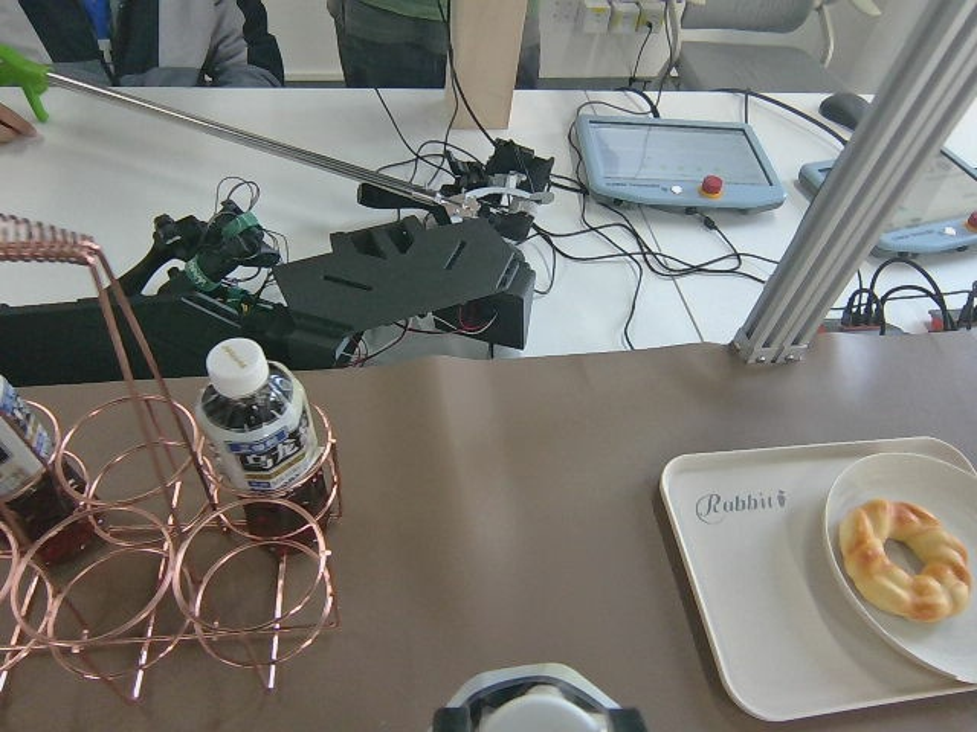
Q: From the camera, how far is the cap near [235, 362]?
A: 38.8 centimeters
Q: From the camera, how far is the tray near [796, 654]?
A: 53.4 centimeters
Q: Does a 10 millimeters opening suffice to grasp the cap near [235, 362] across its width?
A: no
